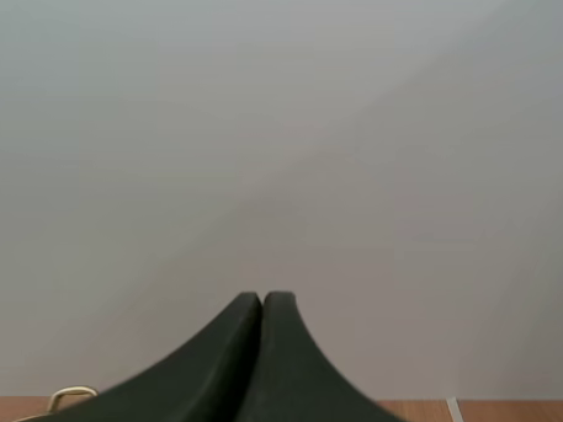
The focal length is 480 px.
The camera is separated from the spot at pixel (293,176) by 51.5 centimeters.
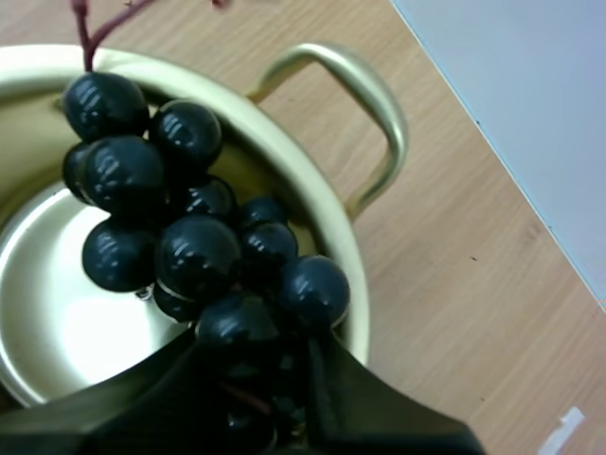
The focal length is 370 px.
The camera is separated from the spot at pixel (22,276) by 16.0 centimeters.
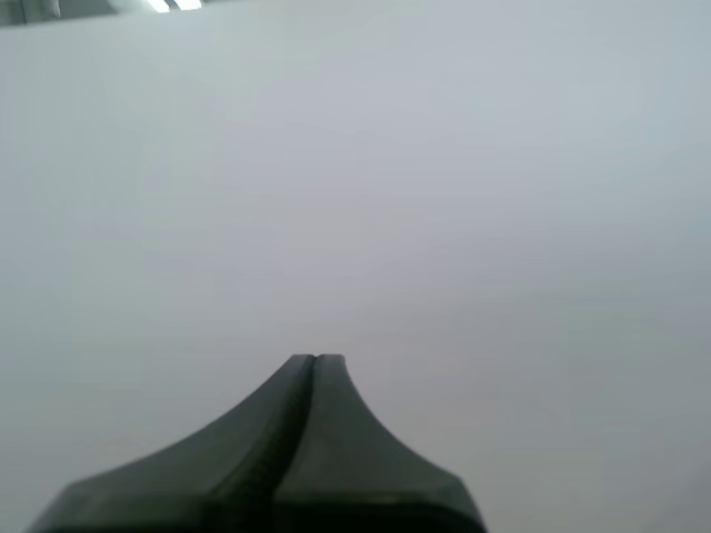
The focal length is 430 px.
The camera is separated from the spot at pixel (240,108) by 39.5 centimeters.
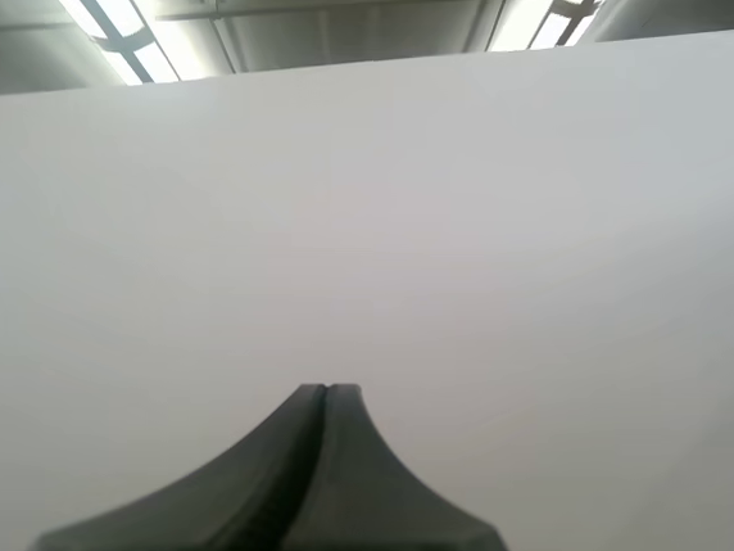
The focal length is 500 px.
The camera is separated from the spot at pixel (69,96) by 55.5 centimeters.
